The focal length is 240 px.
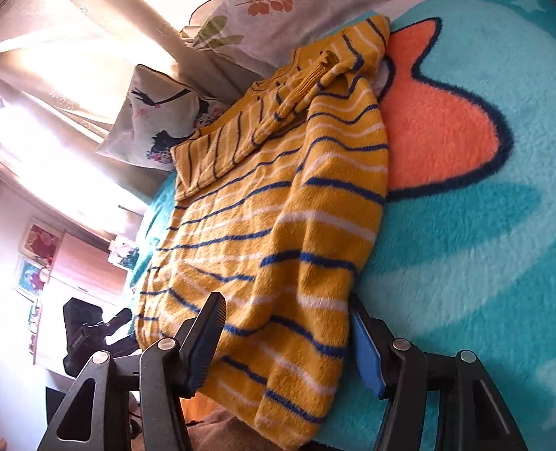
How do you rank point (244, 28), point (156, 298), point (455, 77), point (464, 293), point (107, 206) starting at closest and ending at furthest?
point (464, 293) < point (455, 77) < point (156, 298) < point (244, 28) < point (107, 206)

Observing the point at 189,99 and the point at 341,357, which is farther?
the point at 189,99

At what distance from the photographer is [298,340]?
11.5 centimetres

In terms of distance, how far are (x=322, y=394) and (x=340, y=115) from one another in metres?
0.192

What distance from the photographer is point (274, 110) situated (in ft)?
0.813

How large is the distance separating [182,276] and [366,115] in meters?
0.214

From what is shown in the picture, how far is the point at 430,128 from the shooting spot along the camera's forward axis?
0.123 m

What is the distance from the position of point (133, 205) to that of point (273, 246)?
1.286 m

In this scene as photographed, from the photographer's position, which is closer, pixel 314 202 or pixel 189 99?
pixel 314 202

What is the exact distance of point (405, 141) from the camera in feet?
0.442

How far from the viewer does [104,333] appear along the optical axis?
0.228m

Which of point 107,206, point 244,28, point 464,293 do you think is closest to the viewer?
point 464,293

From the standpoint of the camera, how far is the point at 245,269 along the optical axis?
181 millimetres

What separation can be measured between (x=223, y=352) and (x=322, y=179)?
12.2cm

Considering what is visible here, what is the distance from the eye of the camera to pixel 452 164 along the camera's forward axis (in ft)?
0.338

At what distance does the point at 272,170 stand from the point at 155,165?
22.88 inches

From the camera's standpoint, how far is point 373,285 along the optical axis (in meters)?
0.113

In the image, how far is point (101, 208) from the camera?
1.090 m

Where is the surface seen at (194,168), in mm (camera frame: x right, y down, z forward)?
(-136, -93, 369)

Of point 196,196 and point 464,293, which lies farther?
point 196,196

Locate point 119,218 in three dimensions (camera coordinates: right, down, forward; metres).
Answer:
(-0.915, -0.050, 1.166)

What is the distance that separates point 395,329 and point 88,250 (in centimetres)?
214.2

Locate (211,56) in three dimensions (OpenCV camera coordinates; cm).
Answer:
(-14.8, -37.7, 42.1)
